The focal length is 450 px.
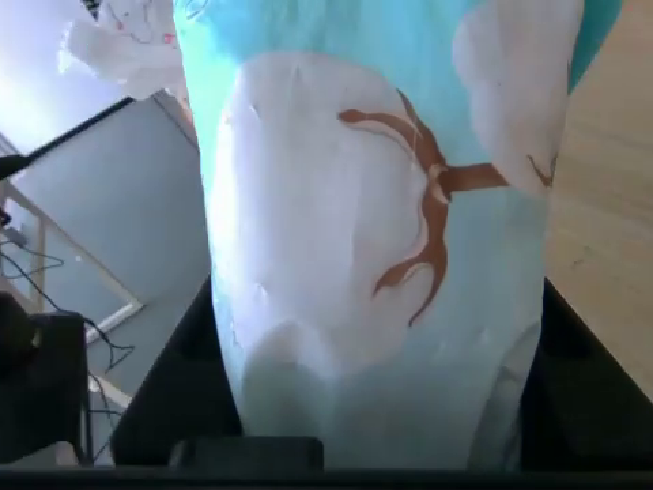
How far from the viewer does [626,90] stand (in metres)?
0.240

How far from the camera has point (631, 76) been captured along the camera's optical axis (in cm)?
24.6

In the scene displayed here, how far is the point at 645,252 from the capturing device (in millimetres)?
177

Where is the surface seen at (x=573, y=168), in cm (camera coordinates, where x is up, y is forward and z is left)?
(3.8, 22.0, -12.3)

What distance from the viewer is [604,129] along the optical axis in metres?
0.228

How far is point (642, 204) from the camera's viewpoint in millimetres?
190

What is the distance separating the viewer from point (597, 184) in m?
0.207

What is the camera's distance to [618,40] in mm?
274

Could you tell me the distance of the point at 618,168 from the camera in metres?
0.208

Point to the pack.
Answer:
[378, 233]
